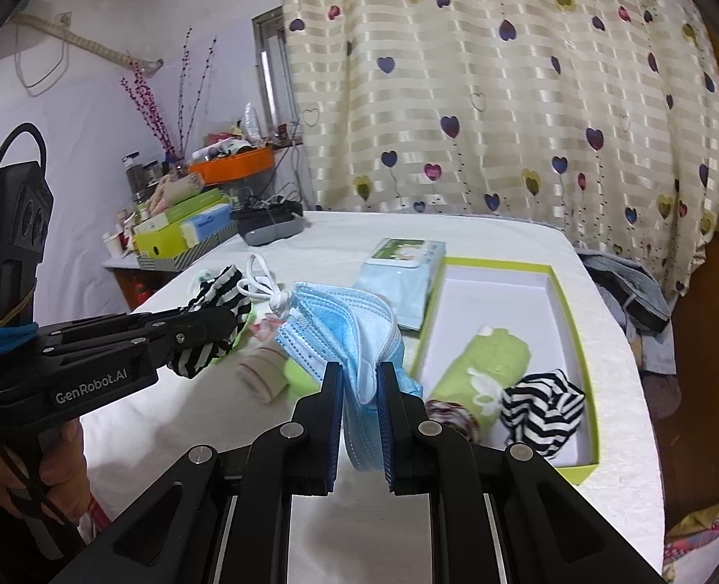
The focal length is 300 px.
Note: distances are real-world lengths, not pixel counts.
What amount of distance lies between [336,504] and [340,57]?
2.905 feet

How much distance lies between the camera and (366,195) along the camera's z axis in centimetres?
80.6

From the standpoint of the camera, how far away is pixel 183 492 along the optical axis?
4.8cm

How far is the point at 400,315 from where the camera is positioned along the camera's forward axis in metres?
0.29

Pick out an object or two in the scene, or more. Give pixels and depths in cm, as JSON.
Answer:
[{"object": "green-rimmed box", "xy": [567, 322], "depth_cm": 25.5}, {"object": "green rolled cloth", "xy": [484, 364], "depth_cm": 21.5}]

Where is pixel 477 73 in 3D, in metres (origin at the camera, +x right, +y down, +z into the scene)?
(0.287, -0.530, 0.539)

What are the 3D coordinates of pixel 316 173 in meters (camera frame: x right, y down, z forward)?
(-0.117, -0.324, 0.765)

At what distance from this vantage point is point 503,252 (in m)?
0.45

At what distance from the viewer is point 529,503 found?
44 millimetres

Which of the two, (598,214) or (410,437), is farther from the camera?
(598,214)

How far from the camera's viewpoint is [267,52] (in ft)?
2.53

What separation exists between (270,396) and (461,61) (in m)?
0.78

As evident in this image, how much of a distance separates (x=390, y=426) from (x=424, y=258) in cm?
26.8

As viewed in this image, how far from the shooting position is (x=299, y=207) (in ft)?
2.06

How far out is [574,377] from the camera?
0.21 m

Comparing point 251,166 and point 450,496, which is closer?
point 450,496

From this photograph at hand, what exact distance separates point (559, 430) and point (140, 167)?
1.48 m

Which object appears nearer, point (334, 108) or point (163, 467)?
point (163, 467)
